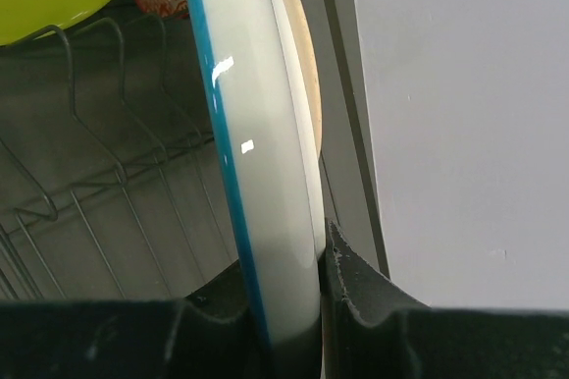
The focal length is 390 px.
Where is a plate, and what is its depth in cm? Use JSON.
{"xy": [262, 154], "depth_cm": 7.0}
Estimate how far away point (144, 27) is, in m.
0.29
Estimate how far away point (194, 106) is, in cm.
32.2
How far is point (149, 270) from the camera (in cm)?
30.0
